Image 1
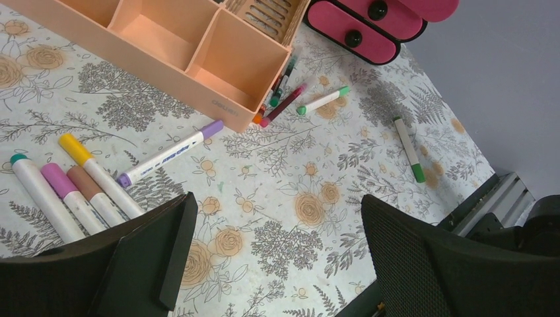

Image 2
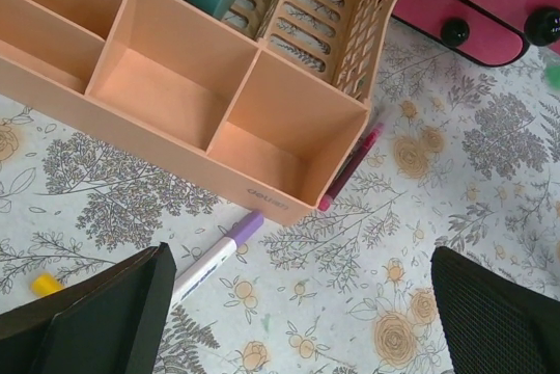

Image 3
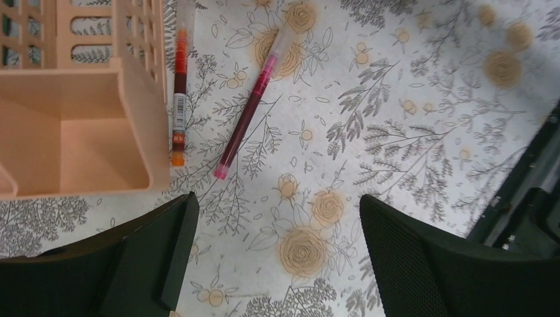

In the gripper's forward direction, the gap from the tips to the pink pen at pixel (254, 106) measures 10 cm.
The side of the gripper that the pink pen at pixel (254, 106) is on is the left.
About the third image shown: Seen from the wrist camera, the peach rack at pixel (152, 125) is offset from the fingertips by 9 cm left.
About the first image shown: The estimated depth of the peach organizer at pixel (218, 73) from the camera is 35 cm.
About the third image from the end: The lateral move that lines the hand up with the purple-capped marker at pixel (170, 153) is 11 cm left.
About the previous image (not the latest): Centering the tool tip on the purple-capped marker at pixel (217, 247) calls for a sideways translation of 6 cm left.
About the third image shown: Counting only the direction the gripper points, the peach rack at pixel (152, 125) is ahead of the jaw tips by 6 cm.
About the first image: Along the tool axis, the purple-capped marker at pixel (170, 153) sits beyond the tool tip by 10 cm.
